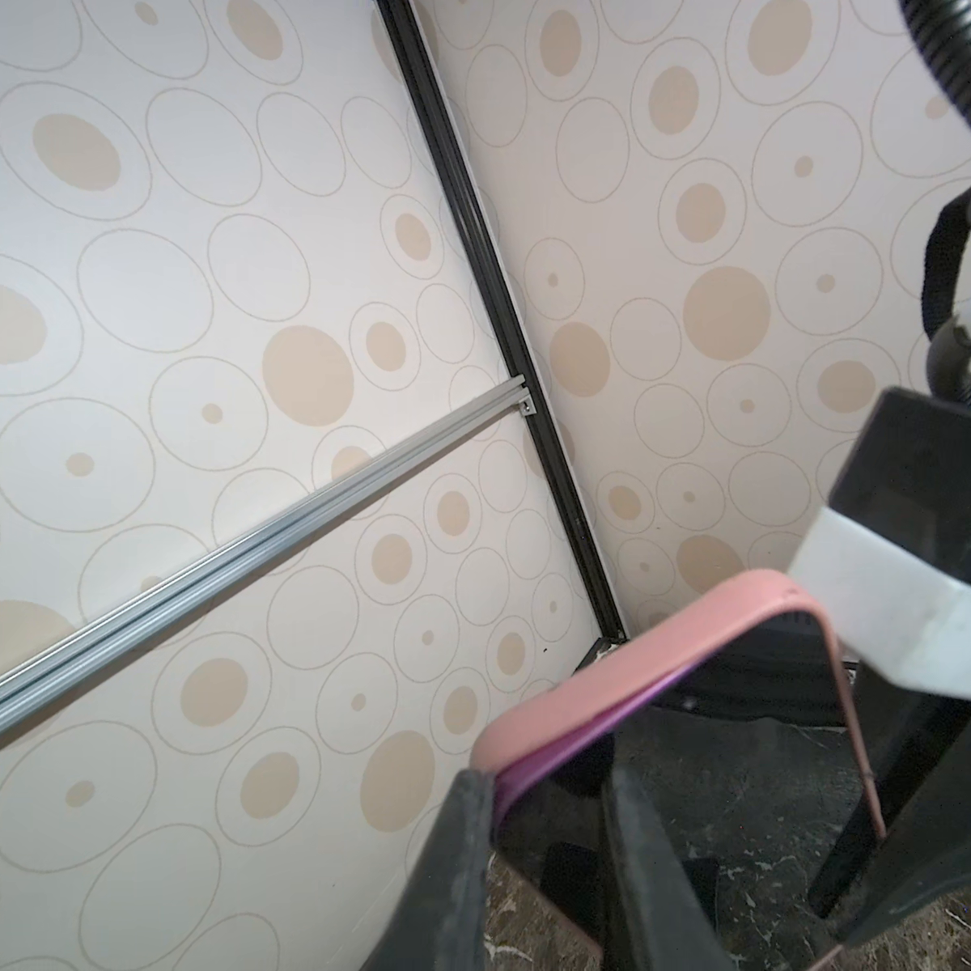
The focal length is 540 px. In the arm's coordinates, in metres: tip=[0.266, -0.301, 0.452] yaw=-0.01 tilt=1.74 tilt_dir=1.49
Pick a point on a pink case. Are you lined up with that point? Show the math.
Pink case: pixel (616, 663)
Going straight down, the gripper lands at: (539, 800)
Error right in the picture ≈ 0.020 m
Error up in the picture ≈ 0.008 m
Picture right, in the arm's axes = (cos(yaw), sin(yaw)) = (cos(-0.01), sin(-0.01)) = (1.000, -0.010)
Picture up, in the arm's axes = (-sin(yaw), cos(yaw)) = (0.010, 1.000)
Move = error right * picture right + error up * picture up = 0.020 * (1.000, -0.010) + 0.008 * (0.010, 1.000) = (0.020, 0.008) m
Goal = tip + move = (0.266, -0.301) + (0.020, 0.008) = (0.286, -0.293) m
Distance to move = sqrt(0.020^2 + 0.008^2) = 0.022 m
Lined up (within 0.02 m)? 0.022 >= 0.02, so no
